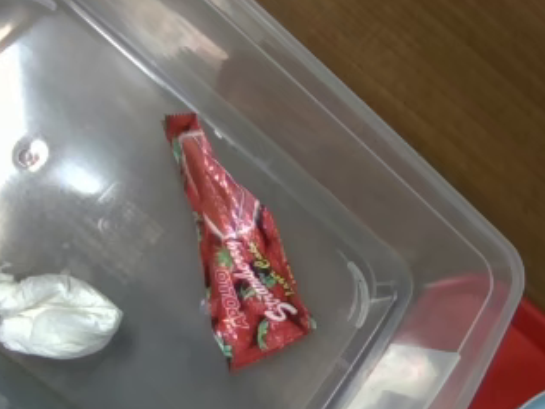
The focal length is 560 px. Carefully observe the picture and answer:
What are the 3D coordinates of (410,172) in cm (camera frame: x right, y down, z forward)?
(6.1, -1.4, 24.3)

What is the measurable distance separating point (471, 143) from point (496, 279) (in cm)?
15.7

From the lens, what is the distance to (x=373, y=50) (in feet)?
1.233

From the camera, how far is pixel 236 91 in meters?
0.305

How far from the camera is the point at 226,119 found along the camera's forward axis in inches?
12.71

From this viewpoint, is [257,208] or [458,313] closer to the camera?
[458,313]

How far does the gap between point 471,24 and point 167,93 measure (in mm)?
228

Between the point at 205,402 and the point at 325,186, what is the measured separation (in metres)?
0.136

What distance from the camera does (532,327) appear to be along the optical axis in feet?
1.123

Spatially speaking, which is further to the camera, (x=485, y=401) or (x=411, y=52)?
(x=411, y=52)

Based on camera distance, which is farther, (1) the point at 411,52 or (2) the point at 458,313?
(1) the point at 411,52

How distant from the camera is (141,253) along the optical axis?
0.298 m

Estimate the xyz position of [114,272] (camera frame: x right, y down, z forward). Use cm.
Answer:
(-8.1, 3.5, 29.3)

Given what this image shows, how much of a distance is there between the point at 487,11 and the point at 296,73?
23.7cm

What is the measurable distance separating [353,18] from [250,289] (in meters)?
0.199

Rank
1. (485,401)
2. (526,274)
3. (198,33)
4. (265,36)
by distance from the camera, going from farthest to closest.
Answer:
(526,274) > (485,401) > (198,33) > (265,36)

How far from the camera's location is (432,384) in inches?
9.42

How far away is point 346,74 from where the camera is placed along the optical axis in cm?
36.5

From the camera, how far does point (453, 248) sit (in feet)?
0.867

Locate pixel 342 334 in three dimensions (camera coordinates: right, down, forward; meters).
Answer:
(0.041, 0.075, 0.315)

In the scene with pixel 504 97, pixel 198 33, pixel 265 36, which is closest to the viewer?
pixel 265 36

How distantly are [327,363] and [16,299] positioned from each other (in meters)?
0.162

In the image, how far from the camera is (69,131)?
1.002ft
